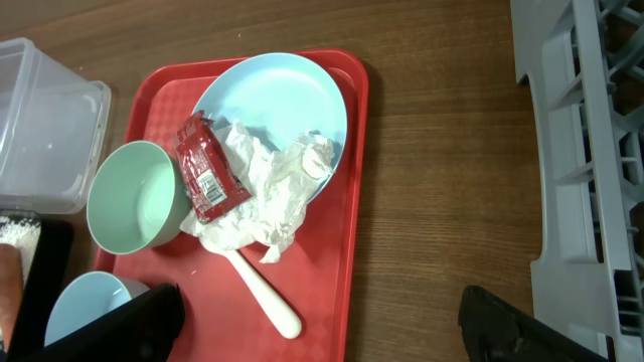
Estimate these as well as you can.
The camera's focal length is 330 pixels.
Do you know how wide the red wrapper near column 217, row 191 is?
~4.7cm
